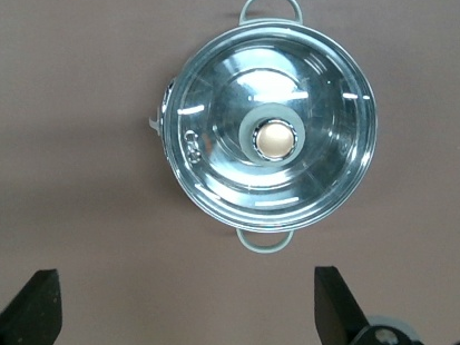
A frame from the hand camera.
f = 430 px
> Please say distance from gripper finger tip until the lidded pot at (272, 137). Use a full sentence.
The distance separating the lidded pot from the fingertips is 28.3 cm.
